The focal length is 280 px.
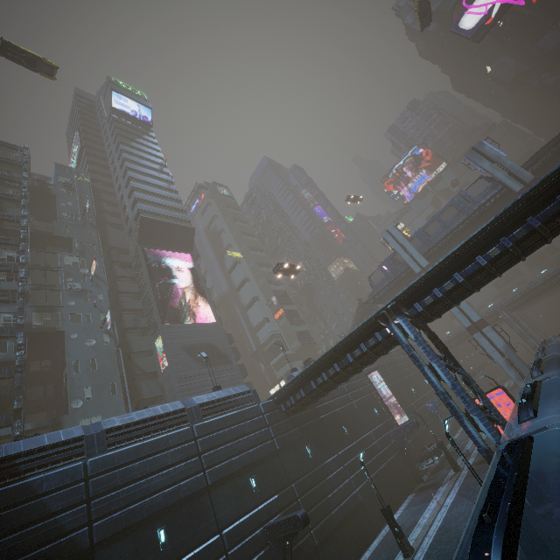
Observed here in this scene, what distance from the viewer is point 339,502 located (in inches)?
845

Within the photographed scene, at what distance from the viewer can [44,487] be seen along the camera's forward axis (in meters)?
13.0

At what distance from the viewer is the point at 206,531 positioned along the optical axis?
616 inches

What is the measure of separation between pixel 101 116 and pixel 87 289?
53490 millimetres

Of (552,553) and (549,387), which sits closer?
(552,553)

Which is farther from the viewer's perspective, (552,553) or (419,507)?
(419,507)

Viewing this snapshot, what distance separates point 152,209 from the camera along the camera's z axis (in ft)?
151

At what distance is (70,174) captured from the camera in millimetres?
46625

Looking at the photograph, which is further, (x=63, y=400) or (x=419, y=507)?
(x=63, y=400)

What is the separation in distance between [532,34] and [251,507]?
94.3 metres

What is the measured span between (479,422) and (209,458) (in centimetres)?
1575

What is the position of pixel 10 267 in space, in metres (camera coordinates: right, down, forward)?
(-28.15, -1.32, 29.20)

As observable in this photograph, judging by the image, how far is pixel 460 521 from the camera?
17.1m

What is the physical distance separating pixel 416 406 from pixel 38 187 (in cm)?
6148

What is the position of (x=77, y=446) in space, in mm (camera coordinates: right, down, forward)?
(-11027, 9074, 15242)

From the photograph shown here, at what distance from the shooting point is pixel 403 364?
4350 centimetres

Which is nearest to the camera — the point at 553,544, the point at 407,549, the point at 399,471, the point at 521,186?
the point at 553,544

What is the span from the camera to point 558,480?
26.1ft

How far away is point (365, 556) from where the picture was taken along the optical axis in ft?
64.3

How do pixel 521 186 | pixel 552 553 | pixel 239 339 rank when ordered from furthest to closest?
pixel 239 339, pixel 521 186, pixel 552 553

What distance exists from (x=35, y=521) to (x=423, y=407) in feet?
133

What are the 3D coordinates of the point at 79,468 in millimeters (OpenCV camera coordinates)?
(-10164, 9544, 14172)

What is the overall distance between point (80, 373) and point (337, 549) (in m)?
27.3
